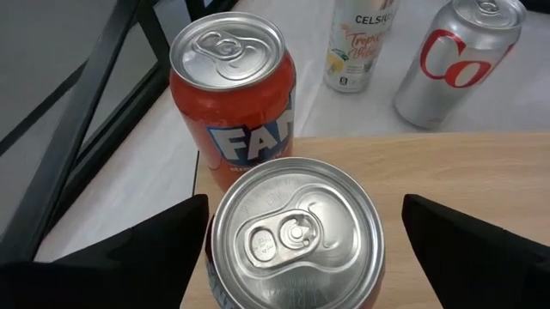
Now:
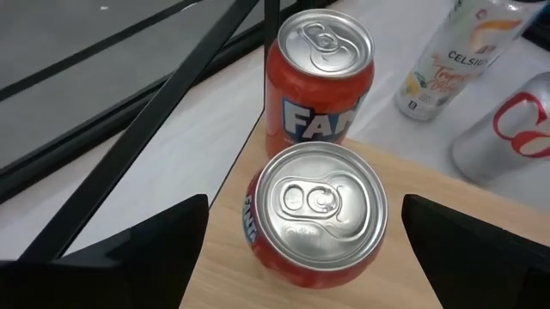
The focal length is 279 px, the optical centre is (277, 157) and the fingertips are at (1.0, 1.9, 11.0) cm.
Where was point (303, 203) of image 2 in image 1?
[277, 246]
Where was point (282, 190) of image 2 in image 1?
[245, 240]
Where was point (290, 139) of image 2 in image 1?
[237, 166]
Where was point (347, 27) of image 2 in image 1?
[245, 25]
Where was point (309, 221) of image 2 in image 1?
[294, 266]
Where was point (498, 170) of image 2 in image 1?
[444, 110]
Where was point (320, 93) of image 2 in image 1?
[244, 106]
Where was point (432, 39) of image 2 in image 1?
[335, 12]
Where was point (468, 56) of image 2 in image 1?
[374, 15]
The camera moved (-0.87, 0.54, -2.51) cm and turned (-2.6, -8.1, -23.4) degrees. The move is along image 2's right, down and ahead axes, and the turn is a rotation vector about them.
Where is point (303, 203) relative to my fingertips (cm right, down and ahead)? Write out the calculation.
In image 1: (277, 246)
Lens distortion: small
Without the rotation = (277, 246) rotated by (2.6, 8.1, 23.4) degrees = (283, 233)
Parallax in y = 233 − 203 = 30 px
Pixels from centre = 233 − 157 = 76 px
Depth = (focal length × move down − pixels from centre × move ahead) / parallax = (279 × 0.54 − 76 × (-2.51)) / 30 = (150.66 − (-190.76)) / 30 = 341.42 / 30 = 11.4 cm
Right of the camera = (x − centre x) × depth / focal length = (303 − 277) × 11.4 / 279 = 1.1 cm
Down from the camera = (y − centre y) × depth / focal length = (203 − 157) × 11.4 / 279 = 1.9 cm
From the fingertips = (right, down, depth) − fingertips = (1.1, 1.9, 11.4) − (1.0, 1.9, 11.0) = (0.1, 0.0, 0.4) cm
Would closing now pinch that exact spot? yes
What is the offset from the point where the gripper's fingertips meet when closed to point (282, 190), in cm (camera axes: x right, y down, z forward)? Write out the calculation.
In image 1: (245, 240)
Lens distortion: small
Without the rotation = (245, 240) rotated by (2.6, 8.1, 23.4) degrees = (257, 215)
Parallax in x = 257 − 282 = -25 px
Pixels from centre = 257 − 277 = -20 px
Depth = (focal length × move right − pixels from centre × move ahead) / parallax = (279 × (-0.87) − (-20) × (-2.51)) / (-25) = (-242.73 − 50.2) / (-25) = -292.93 / (-25) = 11.7 cm
Right of the camera = (x − centre x) × depth / focal length = (282 − 277) × 11.7 / 279 = 0.2 cm
Down from the camera = (y − centre y) × depth / focal length = (190 − 157) × 11.7 / 279 = 1.4 cm
From the fingertips = (right, down, depth) − fingertips = (0.2, 1.4, 11.7) − (1.0, 1.9, 11.0) = (-0.8, -0.5, 0.7) cm
Would closing now pinch that exact spot? maybe
